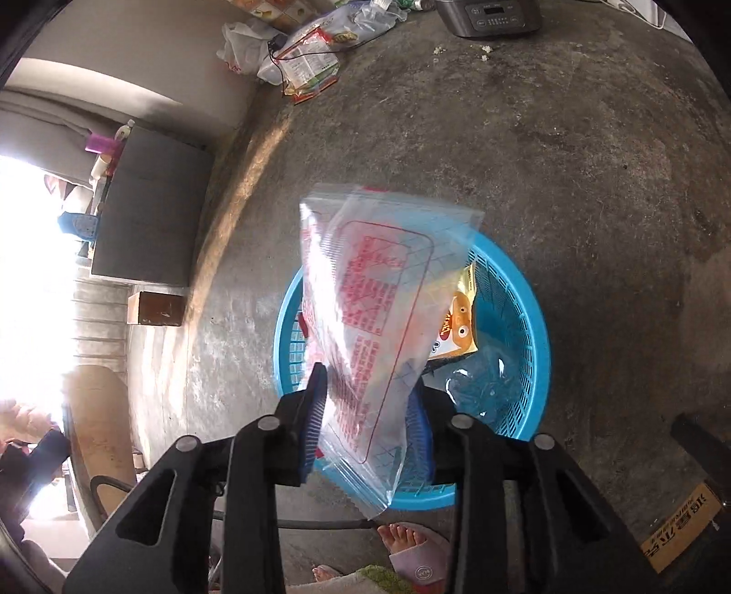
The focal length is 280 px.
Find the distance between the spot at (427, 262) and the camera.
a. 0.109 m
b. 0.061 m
a. 0.109 m

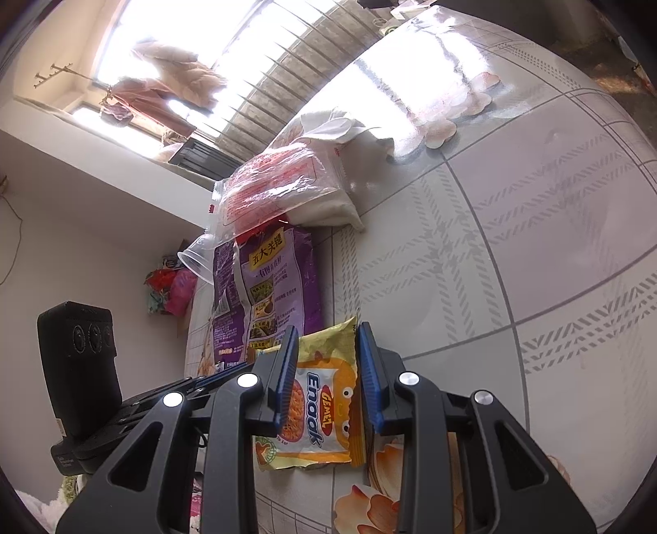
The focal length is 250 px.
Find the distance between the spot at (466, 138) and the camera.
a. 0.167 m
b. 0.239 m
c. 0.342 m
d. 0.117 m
d. 0.117 m

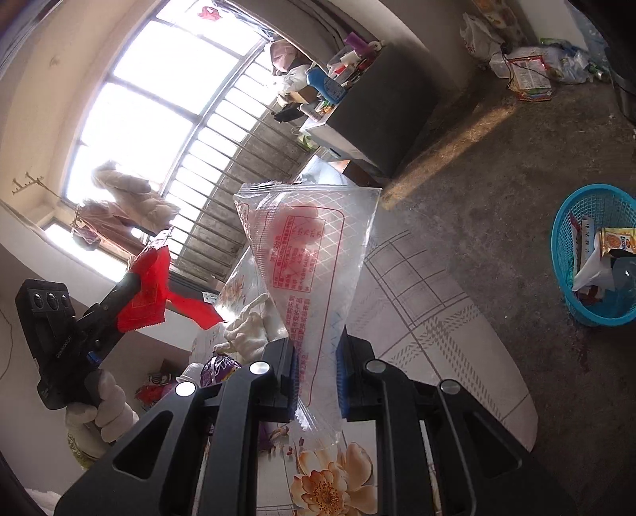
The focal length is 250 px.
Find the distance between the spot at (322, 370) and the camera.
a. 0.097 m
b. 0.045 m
a. 0.097 m

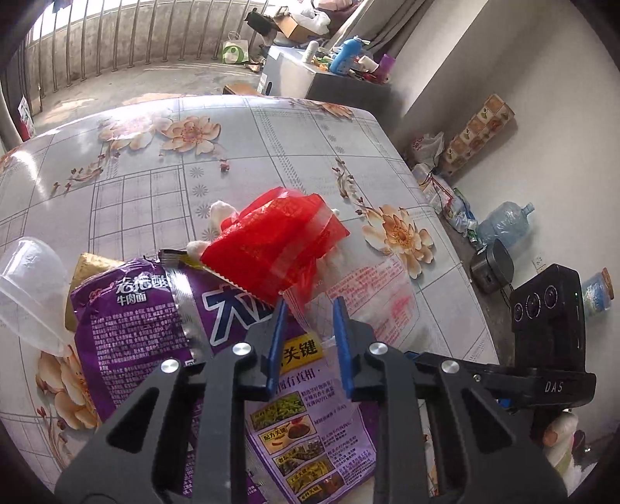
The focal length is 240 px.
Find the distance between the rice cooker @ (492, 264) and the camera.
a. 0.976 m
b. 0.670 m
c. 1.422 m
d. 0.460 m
a. 0.976 m

